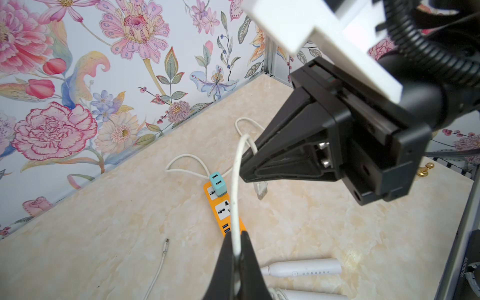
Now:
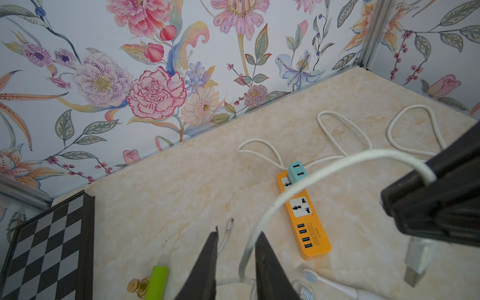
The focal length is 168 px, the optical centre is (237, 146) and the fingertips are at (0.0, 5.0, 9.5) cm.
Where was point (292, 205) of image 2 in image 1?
[217, 210]
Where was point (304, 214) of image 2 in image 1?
[227, 215]
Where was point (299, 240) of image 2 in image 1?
[225, 238]
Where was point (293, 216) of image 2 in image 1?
[218, 220]
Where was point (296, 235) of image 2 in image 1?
[223, 235]
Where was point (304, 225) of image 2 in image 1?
[228, 224]
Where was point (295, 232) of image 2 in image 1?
[222, 232]
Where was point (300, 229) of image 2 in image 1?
[225, 229]
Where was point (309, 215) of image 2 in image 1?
[231, 215]
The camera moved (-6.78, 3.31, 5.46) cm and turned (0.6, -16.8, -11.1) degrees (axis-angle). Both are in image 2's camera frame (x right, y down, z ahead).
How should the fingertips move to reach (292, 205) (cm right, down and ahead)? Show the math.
In image 1: (217, 210)
Lens distortion: small
Corrected for the turn = (217, 210) rotated by (-0.6, 16.8, 11.1) degrees = (254, 212)
Parallax in x = 254 − 292 = -38 px
Pixels from centre = 254 − 237 = 17 px
Depth = (focal length × move right − pixels from centre × move ahead) ÷ parallax = (168 × (-6.78) − 17 × 5.46) ÷ (-38) = (-1139.04 − 92.82) ÷ (-38) = -1231.86 ÷ (-38) = 32.4 cm
Right of the camera ≈ 10.5 cm
Down from the camera ≈ 10.6 cm
Offset = (right, down, depth) − fingertips = (10.5, 10.6, 32.4) − (0.0, 5.0, 9.5) = (10.5, 5.6, 22.9) cm
Would closing now pinch that exact spot? no
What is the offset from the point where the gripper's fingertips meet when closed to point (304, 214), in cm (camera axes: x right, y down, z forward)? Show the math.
In image 1: (227, 215)
Lens distortion: small
Corrected for the turn = (227, 215) rotated by (-0.6, 16.8, 11.1) degrees = (263, 220)
Parallax in x = 263 − 304 = -41 px
Pixels from centre = 263 − 237 = 26 px
Depth = (focal length × move right − pixels from centre × move ahead) ÷ parallax = (168 × (-6.78) − 26 × 5.46) ÷ (-41) = (-1139.04 − 141.96) ÷ (-41) = -1281 ÷ (-41) = 31.2 cm
Right of the camera ≈ 12.5 cm
Down from the camera ≈ 11.9 cm
Offset = (right, down, depth) − fingertips = (12.5, 11.9, 31.2) − (0.0, 5.0, 9.5) = (12.5, 6.9, 21.7) cm
Would closing now pinch that exact spot? no
